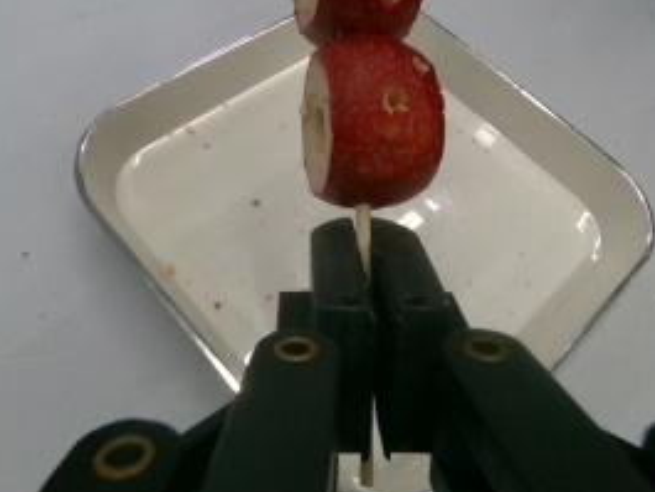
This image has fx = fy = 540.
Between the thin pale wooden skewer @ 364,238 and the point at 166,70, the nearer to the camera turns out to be the thin pale wooden skewer @ 364,238.
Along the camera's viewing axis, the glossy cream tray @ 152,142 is 18.5 cm out.
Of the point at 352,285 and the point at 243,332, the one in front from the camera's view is the point at 352,285.
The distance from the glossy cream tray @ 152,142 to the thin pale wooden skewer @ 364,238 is 11.8 cm.
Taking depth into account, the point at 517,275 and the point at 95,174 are 14.2 cm apart.
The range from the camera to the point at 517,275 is 18.3 cm.
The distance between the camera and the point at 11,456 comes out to 13.6 cm.
